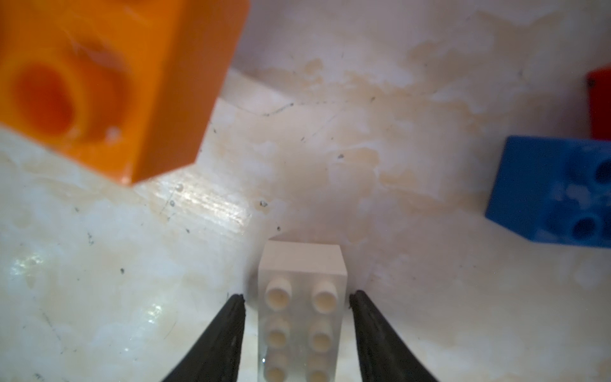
1. Find how much the blue square brick at (x=550, y=198) is above or below the end effector axis, per the wrist camera. In metres, please. Tell me briefly.
Roughly 0.053 m up.
2. What's the lateral misalignment of the blue square brick at (x=550, y=198) relative to the jaws? In metres, please. Tell me briefly.
0.081 m to the right, approximately.
3. I want to know how far the blue square brick at (x=550, y=198) is from the camera. In metres, please. Tell me briefly.
Looks like 0.069 m.
4. From the fingertips, how would one move along the gripper's axes to arrive at the white studded plastic brick at (x=302, y=271)? In metres, please. Answer in a sentence.
0.001 m to the right, 0.027 m up and 0.006 m back to get there.
